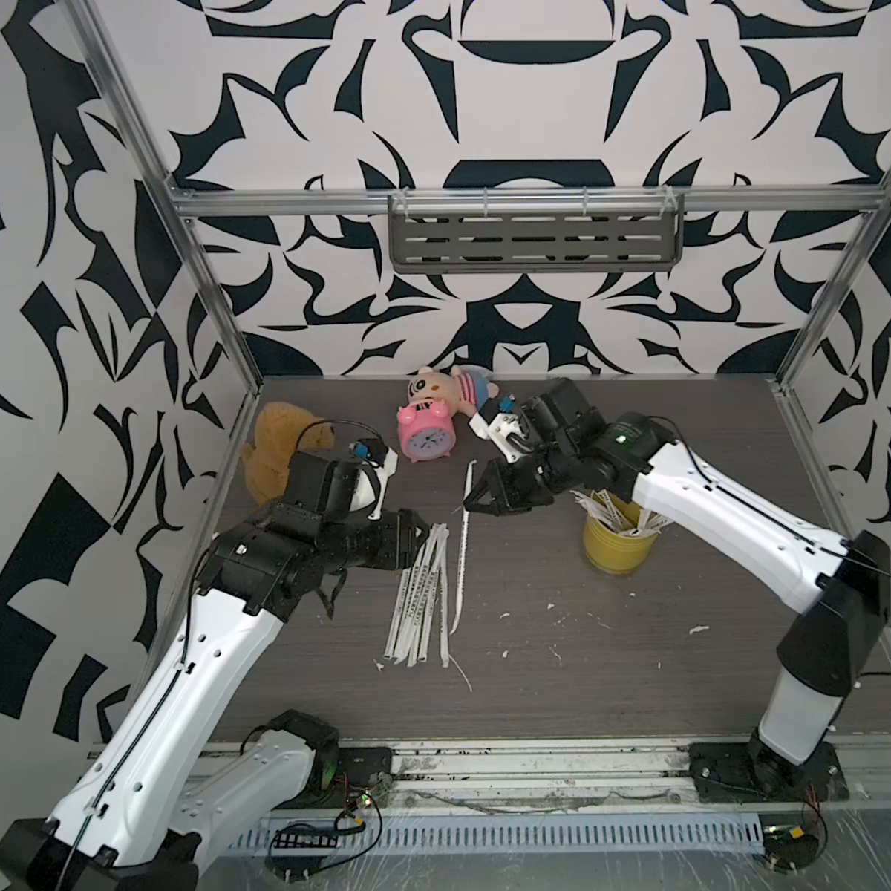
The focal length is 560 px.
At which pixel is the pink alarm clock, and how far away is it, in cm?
(426, 428), 104.3 cm
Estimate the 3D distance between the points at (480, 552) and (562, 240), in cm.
55.1
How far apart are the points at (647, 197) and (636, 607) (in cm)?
68.5
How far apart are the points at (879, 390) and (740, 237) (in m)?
0.364
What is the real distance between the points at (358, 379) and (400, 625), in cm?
58.6
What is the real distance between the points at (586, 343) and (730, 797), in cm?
83.1
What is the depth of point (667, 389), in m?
1.247
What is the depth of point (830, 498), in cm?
110.1
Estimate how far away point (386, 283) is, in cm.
109.2
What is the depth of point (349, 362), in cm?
124.1
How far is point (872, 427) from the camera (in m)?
1.001
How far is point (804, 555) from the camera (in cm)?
47.2
